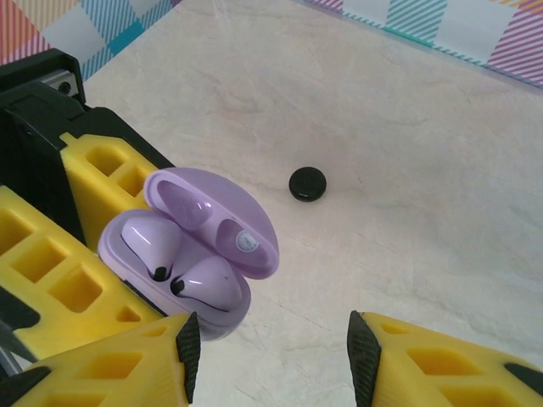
Question: Between the small black round disc at (308, 181) and the earbud at (153, 237), which would min() with key set to pixel x return, the small black round disc at (308, 181) or the earbud at (153, 237)?
Answer: the earbud

Question: Of the statements the small black round disc at (308, 181) is nearer or the earbud at (153, 237) is nearer, regarding closeness to the lens, which one is an error?
Answer: the small black round disc is nearer

Question: Under the convention that brightness falls off with distance from the lens in a depth image, which object shows up more dimly, the small black round disc at (308, 181) or the earbud at (153, 237)?
Answer: the small black round disc

Question: If someone pokes the right side of the earbud at (153, 237) from the camera's perspective, does it slide farther or closer with respect to the small black round disc at (308, 181)?
Answer: farther

